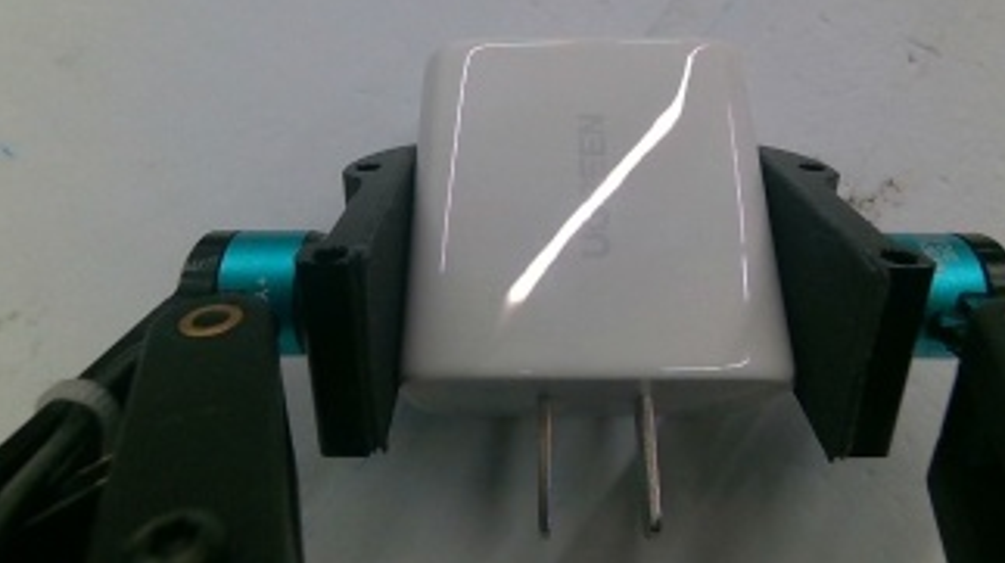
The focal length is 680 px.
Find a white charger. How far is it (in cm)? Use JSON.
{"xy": [598, 306], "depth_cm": 7.1}
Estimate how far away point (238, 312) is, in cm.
6.5
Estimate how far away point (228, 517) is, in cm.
4.5
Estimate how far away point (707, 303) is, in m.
0.07
